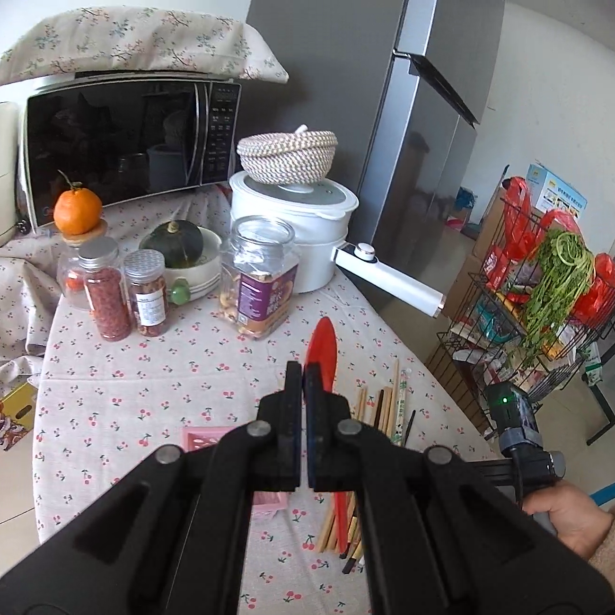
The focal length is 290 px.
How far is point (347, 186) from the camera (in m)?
0.637
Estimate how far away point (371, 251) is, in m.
0.475
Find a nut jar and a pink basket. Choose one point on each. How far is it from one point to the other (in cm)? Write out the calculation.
Nut jar: at (259, 255), depth ~ 36.5 cm
Pink basket: at (267, 505), depth ~ 17.2 cm
Offset in the image plane ~ 20.7 cm
Depth offset = 36.5 - 17.2 = 19.3 cm
Distance = sqrt(offset in the image plane**2 + depth offset**2) = sqrt(20.7**2 + 19.3**2) = 28.3 cm
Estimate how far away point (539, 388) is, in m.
0.450
